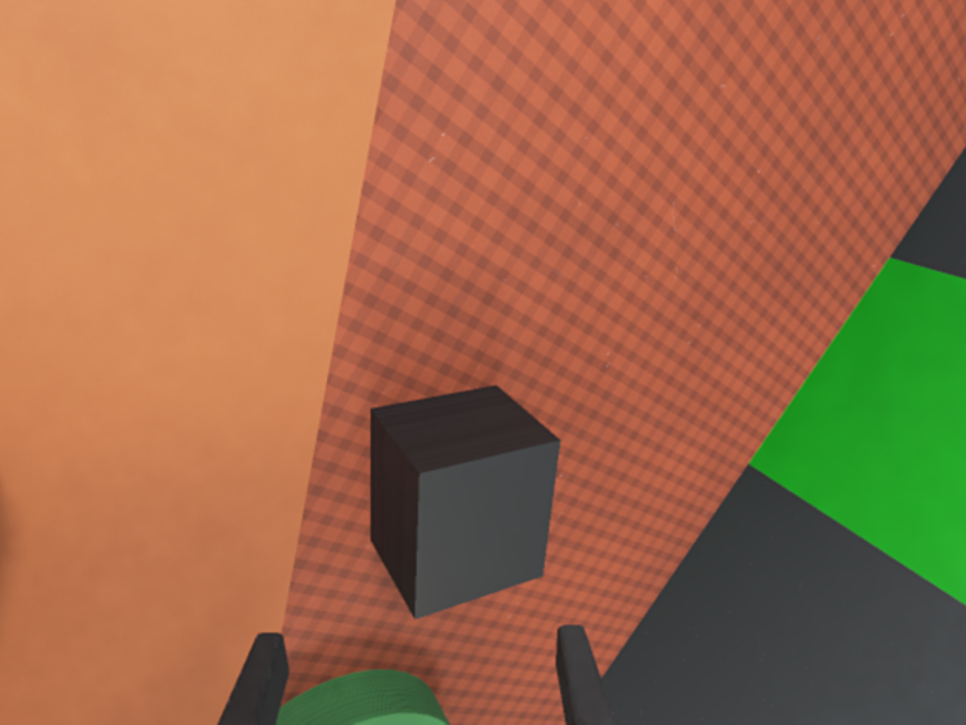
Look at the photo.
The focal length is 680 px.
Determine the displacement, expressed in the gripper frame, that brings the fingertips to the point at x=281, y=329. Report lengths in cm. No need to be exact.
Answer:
5 cm left, 3 cm up, 10 cm forward.
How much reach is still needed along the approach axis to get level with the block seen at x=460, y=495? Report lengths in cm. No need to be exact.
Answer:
8 cm.
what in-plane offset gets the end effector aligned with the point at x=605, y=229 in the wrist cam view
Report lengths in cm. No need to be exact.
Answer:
7 cm right, 5 cm up.
